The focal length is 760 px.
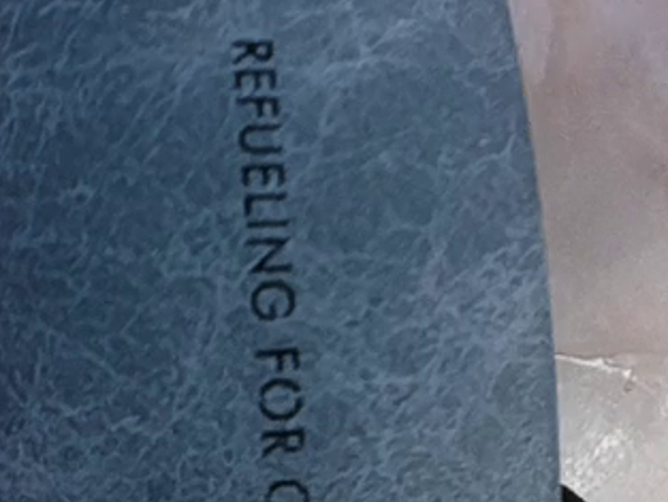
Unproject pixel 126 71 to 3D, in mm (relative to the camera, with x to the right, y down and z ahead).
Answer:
(-23, -20, 79)

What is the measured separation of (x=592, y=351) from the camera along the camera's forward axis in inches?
4.76

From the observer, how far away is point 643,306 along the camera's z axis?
124mm

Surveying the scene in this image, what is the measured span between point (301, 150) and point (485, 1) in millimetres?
31

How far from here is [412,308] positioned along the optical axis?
8.1cm

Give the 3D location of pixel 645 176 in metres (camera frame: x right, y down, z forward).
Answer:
(0.056, -0.012, 0.128)

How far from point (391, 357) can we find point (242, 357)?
0.02m

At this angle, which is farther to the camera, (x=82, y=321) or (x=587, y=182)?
(x=587, y=182)

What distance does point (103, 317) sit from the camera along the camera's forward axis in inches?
2.92

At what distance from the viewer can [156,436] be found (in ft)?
0.24

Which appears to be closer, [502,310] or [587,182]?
[502,310]

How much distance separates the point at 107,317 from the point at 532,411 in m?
0.05

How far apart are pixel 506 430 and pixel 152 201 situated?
4.6 cm

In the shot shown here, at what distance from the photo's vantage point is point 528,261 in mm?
84

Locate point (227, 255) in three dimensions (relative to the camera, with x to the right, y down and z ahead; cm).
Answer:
(-1.1, 0.0, 7.8)

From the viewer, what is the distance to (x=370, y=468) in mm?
77

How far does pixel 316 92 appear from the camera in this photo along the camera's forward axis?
0.08m

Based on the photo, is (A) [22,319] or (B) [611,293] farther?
(B) [611,293]

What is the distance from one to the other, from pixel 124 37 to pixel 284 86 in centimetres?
1.9

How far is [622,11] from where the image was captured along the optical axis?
13.3cm
